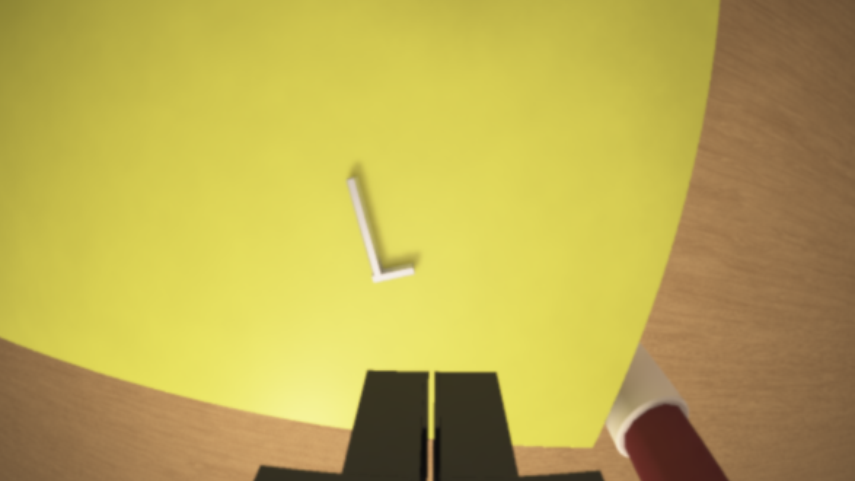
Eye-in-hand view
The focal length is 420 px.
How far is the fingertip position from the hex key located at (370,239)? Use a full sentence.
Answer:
From the fingertips, the distance to the hex key located at (370,239) comes to 25.4 centimeters.
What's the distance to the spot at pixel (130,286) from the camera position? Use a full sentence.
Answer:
The spot at pixel (130,286) appears at a camera distance of 34.6 centimeters.
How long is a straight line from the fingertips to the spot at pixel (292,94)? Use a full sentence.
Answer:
Right now, the spot at pixel (292,94) is 28.5 centimeters from the gripper tips.
